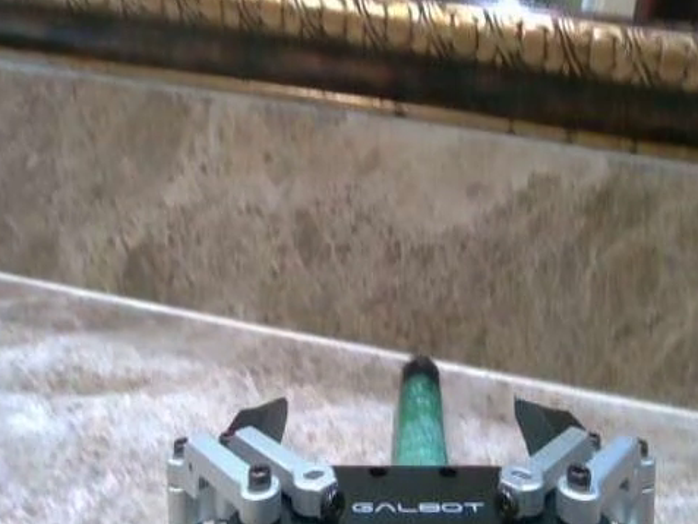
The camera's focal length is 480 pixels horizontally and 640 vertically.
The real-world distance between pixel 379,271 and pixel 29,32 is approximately 27.1 cm.
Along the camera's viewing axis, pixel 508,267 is 31.0 cm out.
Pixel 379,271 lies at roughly 32.8 cm from the camera.
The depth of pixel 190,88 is 32.8 cm.
